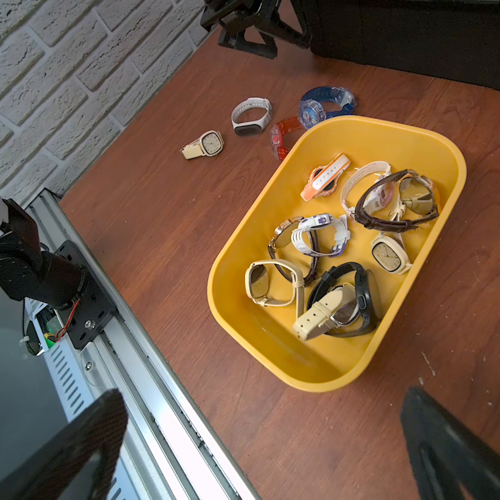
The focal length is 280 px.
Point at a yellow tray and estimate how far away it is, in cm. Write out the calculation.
Position in the image: (318, 365)
Edge pixels: (262, 364), (398, 123)
Span in pixels = sqrt((398 - 262)^2 + (364 - 123)^2) = 277 px
Actual span ≈ 24.2 cm
Depth = focal length * actual span / span in pixels = 280 * 24.2 / 277 = 24.5 cm
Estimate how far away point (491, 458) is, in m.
0.066
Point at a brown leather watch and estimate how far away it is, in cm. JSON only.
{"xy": [396, 226], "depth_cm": 25.6}
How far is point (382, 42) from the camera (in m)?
0.378
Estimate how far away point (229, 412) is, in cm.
28.3
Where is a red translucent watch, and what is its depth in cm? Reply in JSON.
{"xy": [291, 123], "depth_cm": 39.8}
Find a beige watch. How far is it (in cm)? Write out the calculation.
Position in the image: (207, 146)
Edge pixels: (188, 158), (221, 136)
Span in pixels = sqrt((221 - 188)^2 + (158 - 136)^2) = 40 px
Actual span ≈ 6.6 cm
Depth = focal length * actual span / span in pixels = 280 * 6.6 / 40 = 46.2 cm
